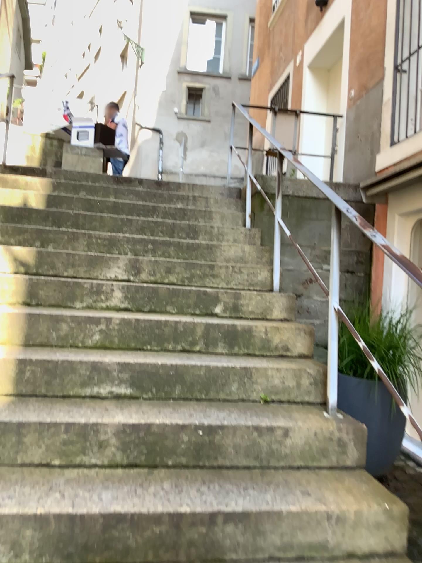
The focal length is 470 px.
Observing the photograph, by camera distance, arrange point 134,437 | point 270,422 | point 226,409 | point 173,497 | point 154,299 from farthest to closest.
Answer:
point 154,299
point 226,409
point 270,422
point 134,437
point 173,497

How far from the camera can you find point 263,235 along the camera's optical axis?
12.8 ft

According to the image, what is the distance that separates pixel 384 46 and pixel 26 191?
11.4 feet

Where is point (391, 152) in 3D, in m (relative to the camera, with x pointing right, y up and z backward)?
(1.53, 1.09, -3.98)

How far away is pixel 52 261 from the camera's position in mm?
2920

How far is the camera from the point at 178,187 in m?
4.56

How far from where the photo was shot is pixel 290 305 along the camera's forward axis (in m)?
2.86

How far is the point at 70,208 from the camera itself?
3750mm

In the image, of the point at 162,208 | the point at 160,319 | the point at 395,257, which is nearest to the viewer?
the point at 395,257

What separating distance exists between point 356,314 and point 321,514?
73.0 inches

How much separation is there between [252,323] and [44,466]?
52.5 inches

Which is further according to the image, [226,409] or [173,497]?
[226,409]

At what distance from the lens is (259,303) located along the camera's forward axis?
111 inches

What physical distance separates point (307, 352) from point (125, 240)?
1.54 meters

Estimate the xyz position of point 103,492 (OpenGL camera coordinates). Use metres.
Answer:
(-0.35, -0.69, -1.52)

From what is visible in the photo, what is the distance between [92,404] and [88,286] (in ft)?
3.19

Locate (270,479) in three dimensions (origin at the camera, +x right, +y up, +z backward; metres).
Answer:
(0.21, -0.73, -1.71)

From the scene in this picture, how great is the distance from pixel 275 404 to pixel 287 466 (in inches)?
12.9

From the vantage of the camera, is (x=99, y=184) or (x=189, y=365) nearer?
(x=189, y=365)

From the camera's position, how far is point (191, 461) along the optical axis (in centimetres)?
176

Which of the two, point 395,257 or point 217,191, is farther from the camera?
point 217,191

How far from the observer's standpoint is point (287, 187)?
161 inches

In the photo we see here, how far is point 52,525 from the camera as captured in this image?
1.38 m
